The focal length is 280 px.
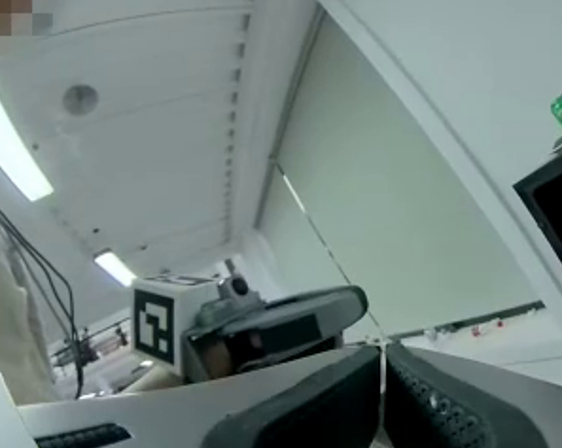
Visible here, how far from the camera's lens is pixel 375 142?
4.921 ft

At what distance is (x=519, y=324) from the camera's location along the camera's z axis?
1.027 m

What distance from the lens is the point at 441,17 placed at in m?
0.750

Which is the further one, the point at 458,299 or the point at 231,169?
the point at 231,169

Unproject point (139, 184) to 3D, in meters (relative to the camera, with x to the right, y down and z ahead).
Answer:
(-1.399, -0.369, 2.852)

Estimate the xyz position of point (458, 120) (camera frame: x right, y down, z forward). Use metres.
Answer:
(0.621, -0.386, 0.853)

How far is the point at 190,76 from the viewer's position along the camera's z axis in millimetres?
2076

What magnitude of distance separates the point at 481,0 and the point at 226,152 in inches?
107.86

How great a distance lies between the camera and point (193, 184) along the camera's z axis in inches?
129.24

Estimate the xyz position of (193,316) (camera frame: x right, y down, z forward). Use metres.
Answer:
(-0.070, 0.071, 0.229)

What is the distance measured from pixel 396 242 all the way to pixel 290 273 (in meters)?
2.209

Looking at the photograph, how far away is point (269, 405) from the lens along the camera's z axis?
0.075m

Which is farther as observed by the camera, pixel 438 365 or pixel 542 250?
pixel 542 250

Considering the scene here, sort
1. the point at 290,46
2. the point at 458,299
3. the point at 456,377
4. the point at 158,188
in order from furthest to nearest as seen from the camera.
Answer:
the point at 158,188 → the point at 290,46 → the point at 458,299 → the point at 456,377

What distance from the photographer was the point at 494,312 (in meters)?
1.135

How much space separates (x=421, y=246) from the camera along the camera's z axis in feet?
4.765

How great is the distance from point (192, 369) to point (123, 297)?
4.405 metres

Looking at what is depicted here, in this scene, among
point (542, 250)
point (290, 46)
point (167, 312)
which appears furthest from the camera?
point (290, 46)

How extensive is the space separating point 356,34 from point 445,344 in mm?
1819

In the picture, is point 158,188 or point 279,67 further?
point 158,188

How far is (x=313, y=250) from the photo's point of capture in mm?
2812

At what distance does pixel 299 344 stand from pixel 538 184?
0.547m

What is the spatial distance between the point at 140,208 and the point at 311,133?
2.097 metres
